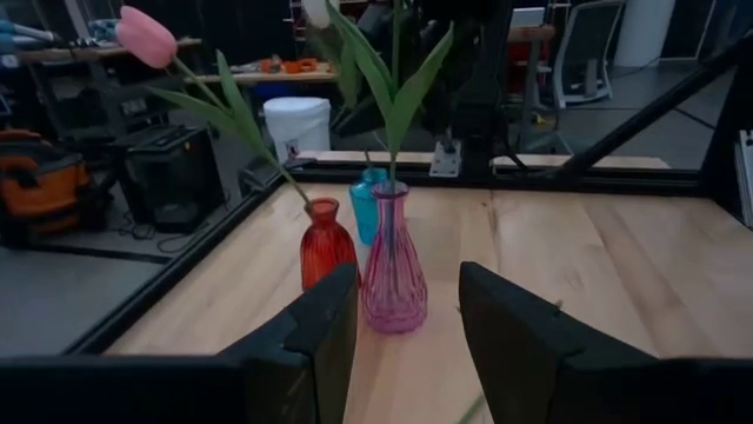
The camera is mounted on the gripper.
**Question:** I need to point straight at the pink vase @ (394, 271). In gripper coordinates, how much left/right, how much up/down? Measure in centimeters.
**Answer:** Right by 0.4 cm, down by 11.6 cm.

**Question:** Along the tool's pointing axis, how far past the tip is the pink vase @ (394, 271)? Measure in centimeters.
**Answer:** 22.1 cm.

